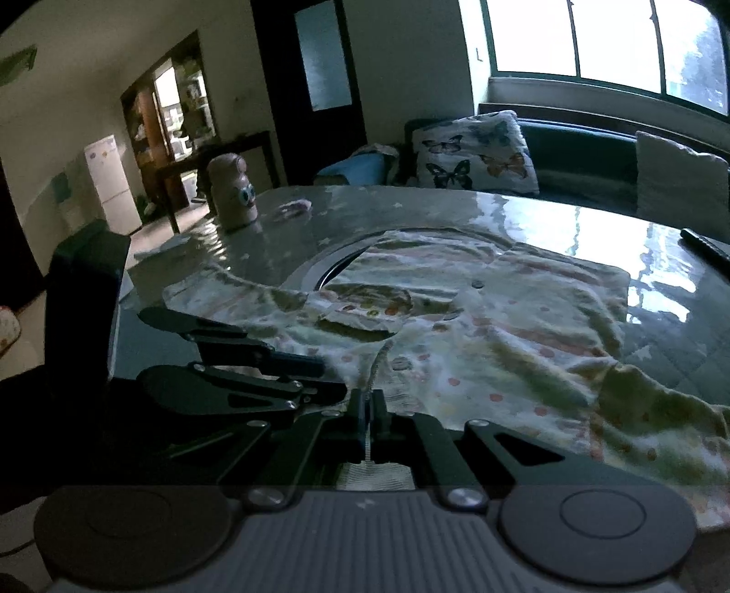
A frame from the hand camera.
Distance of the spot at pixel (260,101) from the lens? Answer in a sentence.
The spot at pixel (260,101) appears at a camera distance of 7.8 feet.
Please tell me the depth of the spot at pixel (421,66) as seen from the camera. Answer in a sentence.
The camera is separated from the spot at pixel (421,66) by 5.5 feet.
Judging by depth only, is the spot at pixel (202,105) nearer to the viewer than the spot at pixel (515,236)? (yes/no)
no
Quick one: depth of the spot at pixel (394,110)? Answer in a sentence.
The camera sees the spot at pixel (394,110) at a depth of 6.4 feet.
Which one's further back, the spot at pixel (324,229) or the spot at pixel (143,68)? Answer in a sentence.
Of the spot at pixel (324,229) and the spot at pixel (143,68), the one with the larger depth is the spot at pixel (143,68).
